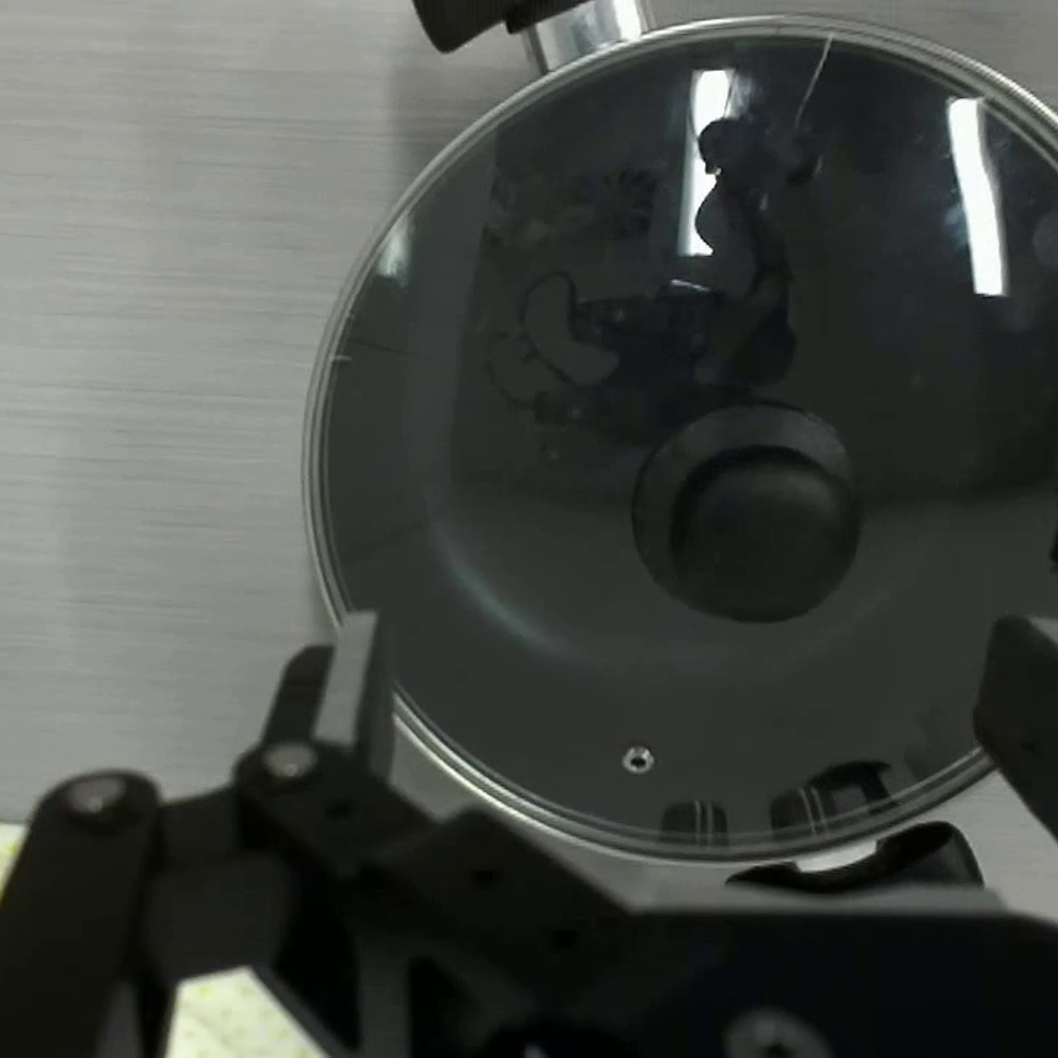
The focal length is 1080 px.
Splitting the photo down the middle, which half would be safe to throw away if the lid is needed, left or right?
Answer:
left
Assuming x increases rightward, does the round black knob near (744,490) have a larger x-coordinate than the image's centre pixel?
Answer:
yes
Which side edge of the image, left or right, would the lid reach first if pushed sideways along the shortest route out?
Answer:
right
